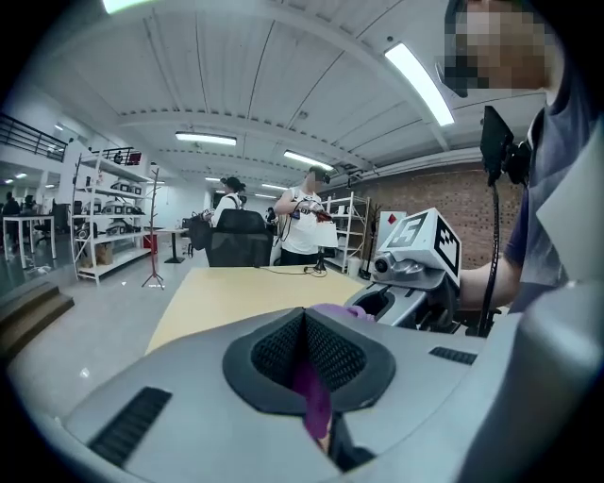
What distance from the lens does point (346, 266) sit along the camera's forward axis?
3605 mm

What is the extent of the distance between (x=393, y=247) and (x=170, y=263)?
12.194ft

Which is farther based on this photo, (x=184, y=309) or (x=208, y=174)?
(x=208, y=174)

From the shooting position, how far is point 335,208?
4324 millimetres

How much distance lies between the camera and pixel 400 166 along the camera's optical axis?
2419 millimetres

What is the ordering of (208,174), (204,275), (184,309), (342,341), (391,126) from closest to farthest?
(342,341)
(184,309)
(204,275)
(391,126)
(208,174)

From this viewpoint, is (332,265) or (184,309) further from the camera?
(332,265)

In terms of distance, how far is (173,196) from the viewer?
415.9 cm

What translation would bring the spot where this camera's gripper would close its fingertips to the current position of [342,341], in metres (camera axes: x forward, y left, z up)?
(-0.042, -0.014, -0.003)

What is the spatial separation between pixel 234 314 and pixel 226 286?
0.795ft

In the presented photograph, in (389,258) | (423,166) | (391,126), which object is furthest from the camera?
(423,166)

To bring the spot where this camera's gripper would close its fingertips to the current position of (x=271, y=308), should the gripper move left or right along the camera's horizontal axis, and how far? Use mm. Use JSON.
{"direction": "left", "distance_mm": 129}

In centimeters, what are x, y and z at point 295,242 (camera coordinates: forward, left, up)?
(121.4, 5.4, -2.7)

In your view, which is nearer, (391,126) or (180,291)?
(180,291)

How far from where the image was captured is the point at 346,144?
268.7 cm

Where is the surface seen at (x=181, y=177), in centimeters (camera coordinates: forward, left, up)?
(414.2, 450.5, 232.6)

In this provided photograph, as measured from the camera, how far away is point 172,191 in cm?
411.9

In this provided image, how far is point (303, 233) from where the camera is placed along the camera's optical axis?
3.930 feet

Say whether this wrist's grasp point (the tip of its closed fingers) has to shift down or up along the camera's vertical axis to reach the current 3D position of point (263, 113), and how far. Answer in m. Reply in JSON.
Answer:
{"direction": "up", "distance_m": 2.189}

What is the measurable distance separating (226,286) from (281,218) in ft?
2.402

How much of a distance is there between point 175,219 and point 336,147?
5.877 m

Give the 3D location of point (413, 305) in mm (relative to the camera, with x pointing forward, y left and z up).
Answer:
(104, -102, -60)

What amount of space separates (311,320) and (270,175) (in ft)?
18.478

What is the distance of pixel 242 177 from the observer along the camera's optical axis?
5.082 metres

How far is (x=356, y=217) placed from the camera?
3.530 m

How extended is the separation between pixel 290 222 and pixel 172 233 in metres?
3.145

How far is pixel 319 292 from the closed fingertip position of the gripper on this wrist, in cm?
64.3
